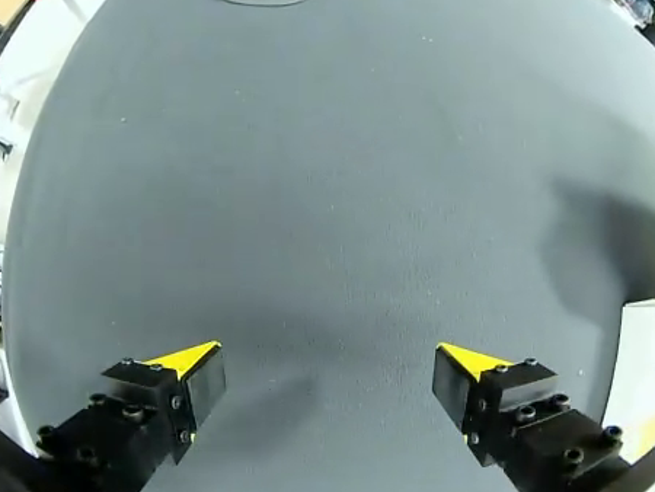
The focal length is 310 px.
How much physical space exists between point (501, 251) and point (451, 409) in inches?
4.17

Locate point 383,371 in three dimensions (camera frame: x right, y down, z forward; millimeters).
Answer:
(29, 65, 148)

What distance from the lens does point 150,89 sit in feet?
0.53

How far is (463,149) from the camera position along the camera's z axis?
16.3 centimetres

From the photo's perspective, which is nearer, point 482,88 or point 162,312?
point 162,312

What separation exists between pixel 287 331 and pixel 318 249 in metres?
0.04

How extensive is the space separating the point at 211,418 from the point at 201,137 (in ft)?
0.52

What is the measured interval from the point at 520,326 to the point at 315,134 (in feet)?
0.54

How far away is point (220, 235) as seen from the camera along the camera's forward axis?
0.15m

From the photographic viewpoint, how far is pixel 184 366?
0.274 feet

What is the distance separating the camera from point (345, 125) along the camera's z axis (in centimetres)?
16.2

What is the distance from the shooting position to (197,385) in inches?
3.28

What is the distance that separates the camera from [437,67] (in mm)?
170

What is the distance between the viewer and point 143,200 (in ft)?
0.50

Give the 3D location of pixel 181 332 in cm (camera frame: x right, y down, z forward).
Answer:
(-7.8, 4.7, 14.6)

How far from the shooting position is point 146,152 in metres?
0.16

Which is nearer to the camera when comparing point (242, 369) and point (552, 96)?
point (242, 369)

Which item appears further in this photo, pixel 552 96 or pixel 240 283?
pixel 552 96

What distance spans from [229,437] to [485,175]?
0.691ft

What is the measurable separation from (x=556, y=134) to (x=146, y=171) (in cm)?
27.8

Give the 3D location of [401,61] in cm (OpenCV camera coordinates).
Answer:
(4.7, -11.9, 16.9)
